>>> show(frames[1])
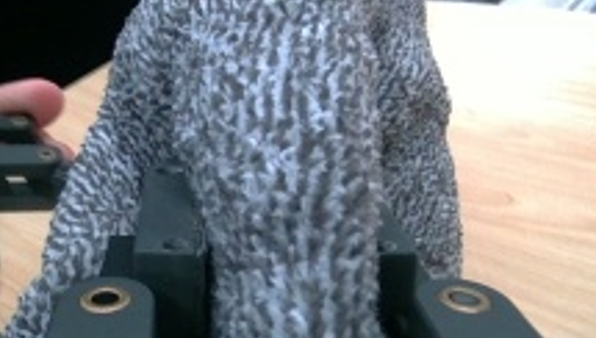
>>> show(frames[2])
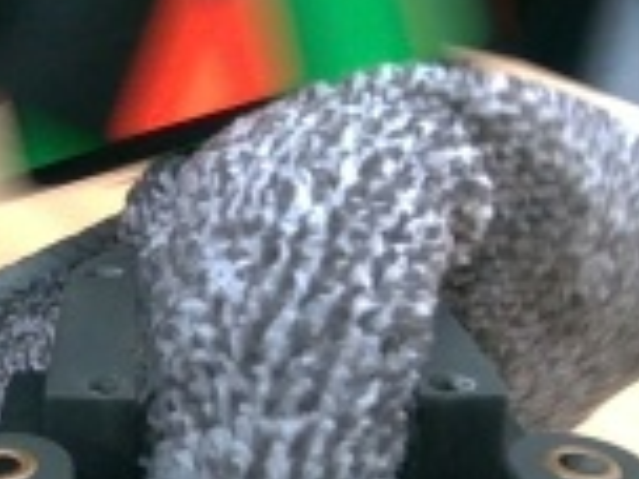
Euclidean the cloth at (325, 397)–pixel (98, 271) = 1.5 inches
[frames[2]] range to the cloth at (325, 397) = 2.9 inches
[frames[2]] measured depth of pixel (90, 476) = 2.9 inches
